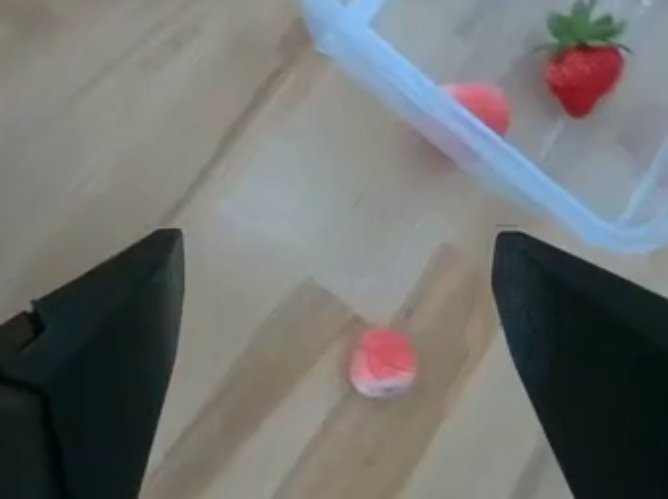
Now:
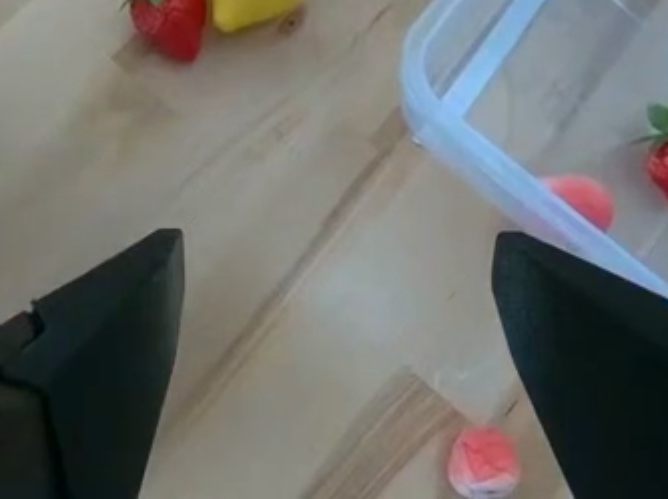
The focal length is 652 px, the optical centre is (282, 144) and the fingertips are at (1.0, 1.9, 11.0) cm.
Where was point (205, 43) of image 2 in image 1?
out of view
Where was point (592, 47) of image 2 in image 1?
out of view
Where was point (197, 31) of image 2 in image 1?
out of view
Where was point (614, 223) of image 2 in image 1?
[511, 128]
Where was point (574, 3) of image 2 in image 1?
out of view
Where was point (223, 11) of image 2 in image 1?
out of view
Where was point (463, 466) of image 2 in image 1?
[363, 368]
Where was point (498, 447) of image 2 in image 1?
[398, 348]
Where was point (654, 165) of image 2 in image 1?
[552, 72]
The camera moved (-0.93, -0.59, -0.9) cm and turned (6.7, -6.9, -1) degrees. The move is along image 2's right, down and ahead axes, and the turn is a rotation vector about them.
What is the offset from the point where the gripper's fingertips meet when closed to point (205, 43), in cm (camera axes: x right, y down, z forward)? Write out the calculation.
Match in image 1: out of view, so can't triangulate
Estimated depth ≈ 28.9 cm
Right of the camera = (x - centre x) · depth / focal length = (205 - 282) · 28.9 / 652 = -3.4 cm
Down from the camera = (y - centre y) · depth / focal length = (43 - 144) · 28.9 / 652 = -4.5 cm
Offset = (right, down, depth) - fingertips = (-3.4, -4.5, 28.9) - (1.0, 1.9, 11.0) = (-4.4, -6.4, 17.9) cm
Would the fingertips close on that exact spot? no
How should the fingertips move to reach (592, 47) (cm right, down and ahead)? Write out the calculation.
Match in image 1: out of view, so can't triangulate
Estimated depth ≈ 31.2 cm
Right of the camera ≈ 15.0 cm
Down from the camera ≈ -4.7 cm
Offset = (right, down, depth) - fingertips = (15.0, -4.7, 31.2) - (1.0, 1.9, 11.0) = (14.0, -6.6, 20.2) cm
Would the fingertips close on that exact spot? no
